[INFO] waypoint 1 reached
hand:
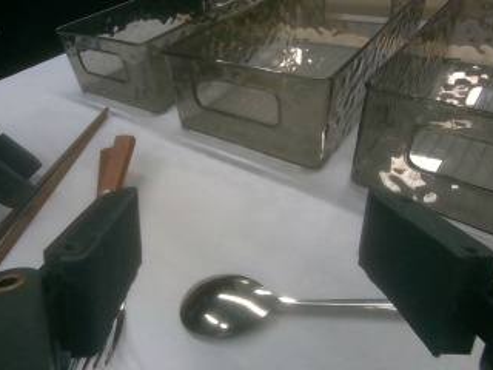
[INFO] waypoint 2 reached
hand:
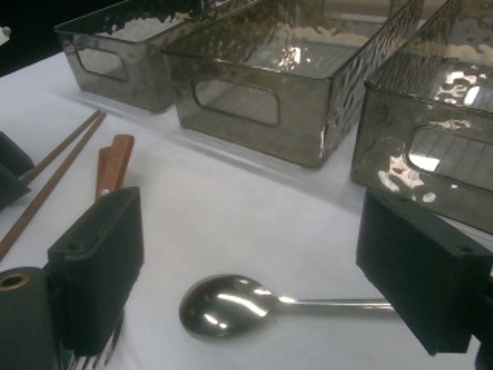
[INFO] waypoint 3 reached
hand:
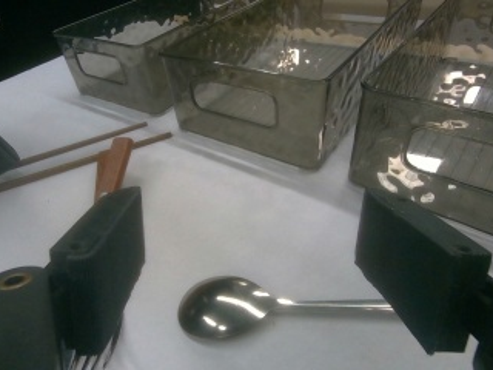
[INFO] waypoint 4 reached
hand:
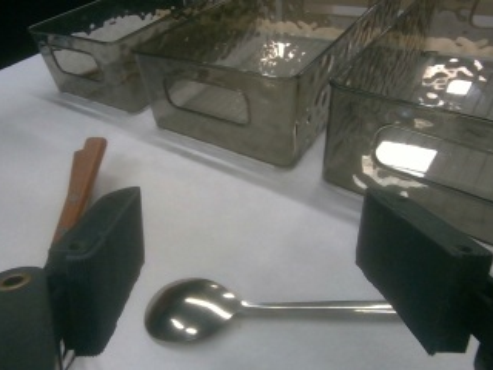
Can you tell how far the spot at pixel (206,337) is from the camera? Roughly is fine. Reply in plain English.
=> From the lens, the spot at pixel (206,337) is about 0.17 m away.
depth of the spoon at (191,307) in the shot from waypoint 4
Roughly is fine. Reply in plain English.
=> The spoon at (191,307) in the shot from waypoint 4 is at a depth of 0.19 m.
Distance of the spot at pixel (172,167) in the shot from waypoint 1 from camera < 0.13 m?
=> No
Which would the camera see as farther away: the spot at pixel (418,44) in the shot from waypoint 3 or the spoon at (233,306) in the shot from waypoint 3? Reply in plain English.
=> Of the spot at pixel (418,44) in the shot from waypoint 3 and the spoon at (233,306) in the shot from waypoint 3, the more remote from the camera is the spot at pixel (418,44) in the shot from waypoint 3.
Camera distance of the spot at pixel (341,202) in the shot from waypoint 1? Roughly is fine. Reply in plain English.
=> As far as I can tell, the spot at pixel (341,202) in the shot from waypoint 1 is 0.24 m from the camera.
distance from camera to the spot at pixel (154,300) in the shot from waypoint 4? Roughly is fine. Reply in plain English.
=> In camera coordinates, the spot at pixel (154,300) in the shot from waypoint 4 has a depth of 0.19 m.
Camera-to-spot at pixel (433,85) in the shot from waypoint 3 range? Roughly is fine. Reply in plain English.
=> The distance between the lens and the spot at pixel (433,85) in the shot from waypoint 3 is 0.36 m.
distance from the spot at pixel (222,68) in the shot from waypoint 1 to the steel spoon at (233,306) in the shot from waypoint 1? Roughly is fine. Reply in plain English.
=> The distance of the spot at pixel (222,68) in the shot from waypoint 1 from the steel spoon at (233,306) in the shot from waypoint 1 is about 0.17 m.
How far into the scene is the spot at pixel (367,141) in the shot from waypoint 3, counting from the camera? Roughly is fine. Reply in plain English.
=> Seen from the camera, the spot at pixel (367,141) in the shot from waypoint 3 lies at a depth of 0.22 m.
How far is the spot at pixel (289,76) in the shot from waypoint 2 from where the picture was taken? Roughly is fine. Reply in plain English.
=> The spot at pixel (289,76) in the shot from waypoint 2 lies at roughly 0.23 m from the camera.
